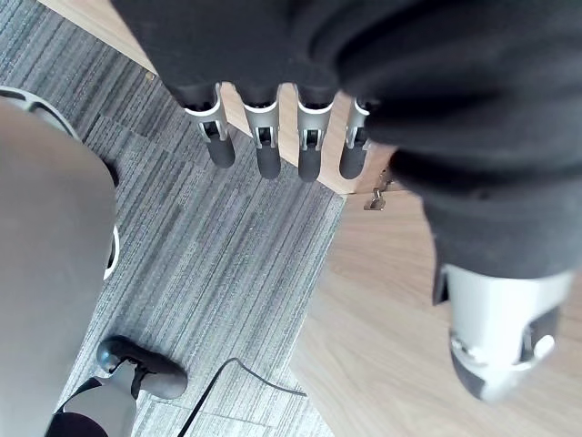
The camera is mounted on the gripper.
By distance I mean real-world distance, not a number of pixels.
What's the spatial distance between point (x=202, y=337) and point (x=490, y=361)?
Somewhere around 636 mm.
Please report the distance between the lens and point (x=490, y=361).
Somewhere near 69 mm.
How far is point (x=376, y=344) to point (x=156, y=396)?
Approximately 465 mm.
